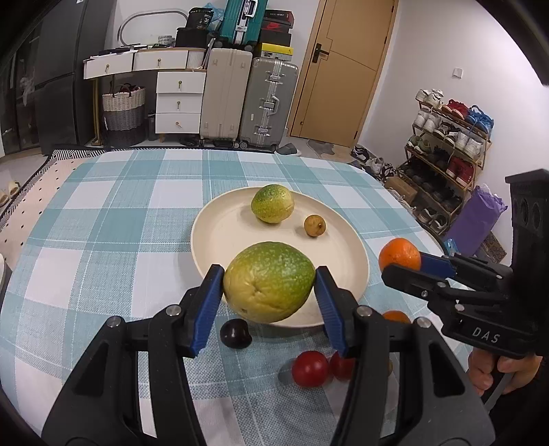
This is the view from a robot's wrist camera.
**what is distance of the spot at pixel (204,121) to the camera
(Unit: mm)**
1444 mm

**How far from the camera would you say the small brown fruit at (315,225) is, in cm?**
27.1 cm

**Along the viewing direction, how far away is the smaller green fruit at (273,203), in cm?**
26.2 cm

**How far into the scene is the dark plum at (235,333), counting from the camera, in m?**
0.150 m

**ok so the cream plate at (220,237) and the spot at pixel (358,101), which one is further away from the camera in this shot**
the spot at pixel (358,101)

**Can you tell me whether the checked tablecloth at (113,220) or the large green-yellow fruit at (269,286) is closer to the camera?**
the large green-yellow fruit

